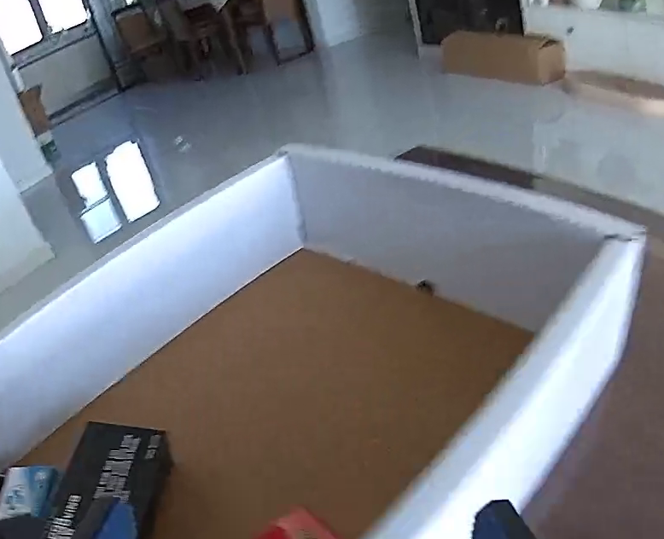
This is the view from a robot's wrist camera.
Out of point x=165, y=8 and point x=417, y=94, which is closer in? Going with point x=417, y=94.
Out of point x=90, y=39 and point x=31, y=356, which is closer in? Going with point x=31, y=356.
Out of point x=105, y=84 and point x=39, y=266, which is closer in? Going with point x=39, y=266.
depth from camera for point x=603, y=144 1.96 meters, roughly.
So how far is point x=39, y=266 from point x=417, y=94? Estimated: 2.08 meters.
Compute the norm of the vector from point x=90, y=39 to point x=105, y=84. Best guess: 0.50 meters.
